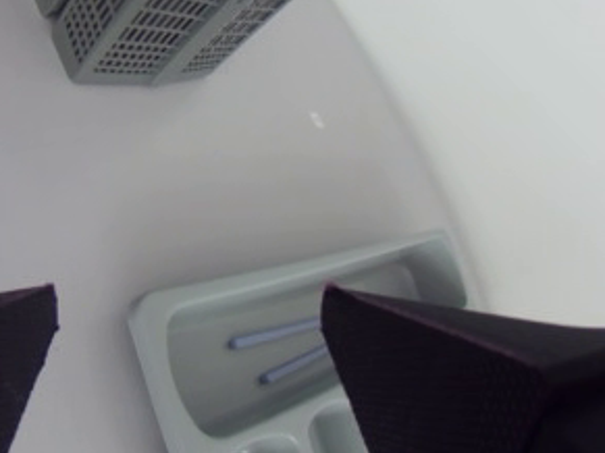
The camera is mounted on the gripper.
In camera coordinates, the surface at column 273, row 107 has a depth of 45.2 cm.
Along the camera's viewing axis, the surface at column 314, row 279 is 32.2 cm out.
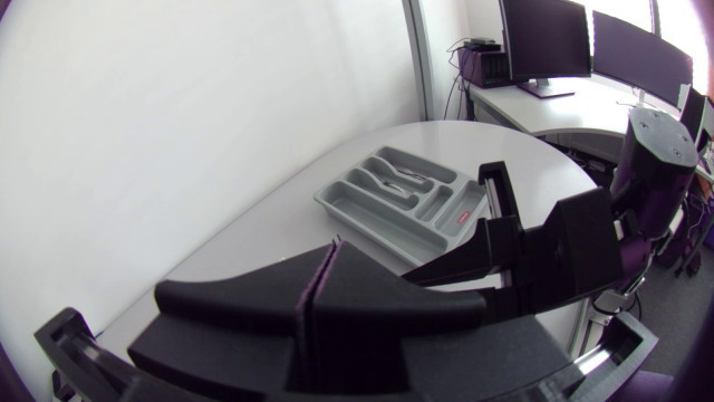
In camera coordinates, the grey drawer organizer seen at column 356, row 209 has a depth of 64.3 cm.
Along the camera's viewing axis, the surface at column 224, row 169 is 68.3 cm out.
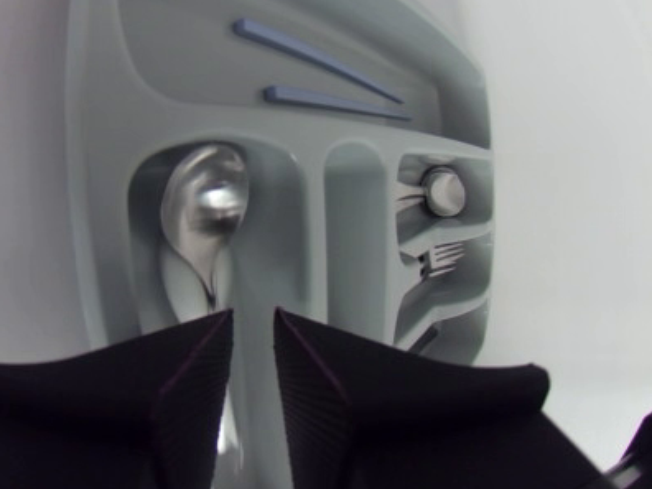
In camera coordinates, the organizer seen at column 94, row 140 has a depth of 6.7 cm.
Along the camera's viewing axis, the round-ended utensil seen at column 447, row 190 is 32.1 cm out.
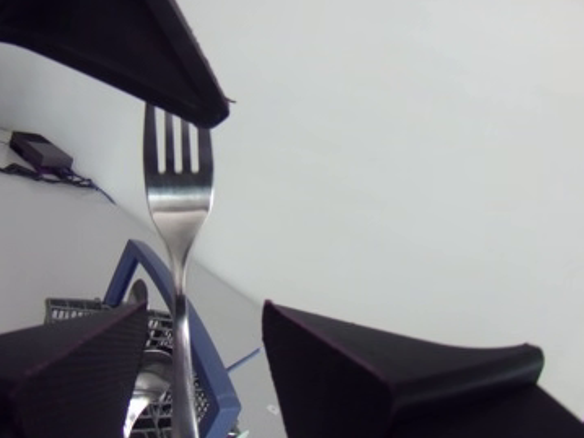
In camera coordinates, the surface at column 270, row 432 has a depth of 45.6 cm.
Along the camera's viewing axis, the handle seen at column 207, row 367 is 20.9 cm out.
